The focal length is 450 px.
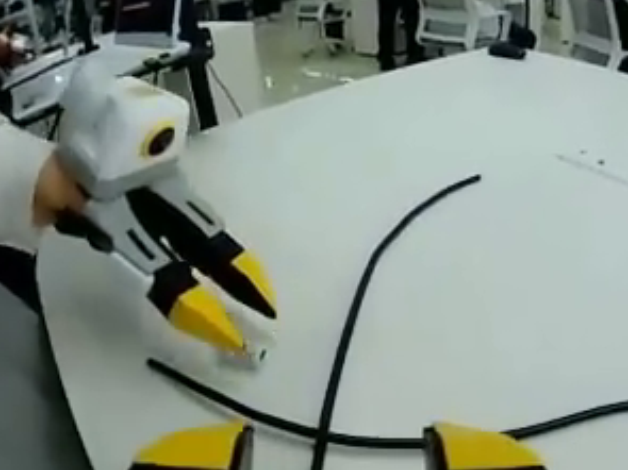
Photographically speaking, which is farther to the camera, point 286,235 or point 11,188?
point 286,235

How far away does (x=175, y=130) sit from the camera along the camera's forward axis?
26.6cm

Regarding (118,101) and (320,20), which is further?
(320,20)

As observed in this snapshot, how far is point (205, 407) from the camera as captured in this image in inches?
10.44

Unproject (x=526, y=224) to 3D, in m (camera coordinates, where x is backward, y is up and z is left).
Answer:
(-0.386, 0.010, -0.198)

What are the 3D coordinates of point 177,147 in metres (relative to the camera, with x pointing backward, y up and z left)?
(-0.282, 0.057, 0.090)

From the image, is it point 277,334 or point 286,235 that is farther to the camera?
point 286,235

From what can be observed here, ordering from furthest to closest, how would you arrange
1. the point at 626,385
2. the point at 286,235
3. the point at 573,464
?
the point at 286,235 > the point at 626,385 > the point at 573,464

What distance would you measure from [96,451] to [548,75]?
979 mm

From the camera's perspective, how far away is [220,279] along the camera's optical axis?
300 millimetres

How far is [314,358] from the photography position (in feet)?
0.953

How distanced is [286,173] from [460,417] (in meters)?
0.365

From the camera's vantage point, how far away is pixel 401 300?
1.072 feet

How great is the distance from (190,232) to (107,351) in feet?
0.401

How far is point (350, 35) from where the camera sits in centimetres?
418.1

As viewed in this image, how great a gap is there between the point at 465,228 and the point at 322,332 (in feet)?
0.564

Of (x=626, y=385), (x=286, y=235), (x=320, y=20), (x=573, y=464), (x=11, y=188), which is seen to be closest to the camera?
(x=573, y=464)

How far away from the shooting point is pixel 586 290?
30.2cm

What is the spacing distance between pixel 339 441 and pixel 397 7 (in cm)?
365.3

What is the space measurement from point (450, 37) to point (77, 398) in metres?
2.773

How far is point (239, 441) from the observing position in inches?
3.86

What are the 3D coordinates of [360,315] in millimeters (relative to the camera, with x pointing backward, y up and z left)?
(-319, -58, -33)

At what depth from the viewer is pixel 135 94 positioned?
9.43 inches
